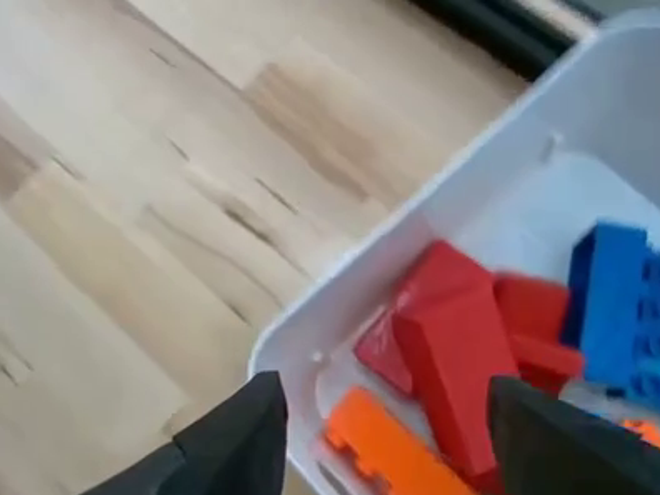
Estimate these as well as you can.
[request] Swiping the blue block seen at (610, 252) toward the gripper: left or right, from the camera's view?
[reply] Left.
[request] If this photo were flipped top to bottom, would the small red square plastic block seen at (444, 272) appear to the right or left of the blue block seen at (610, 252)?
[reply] Left.
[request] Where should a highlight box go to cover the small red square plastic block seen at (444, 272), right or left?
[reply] Right.
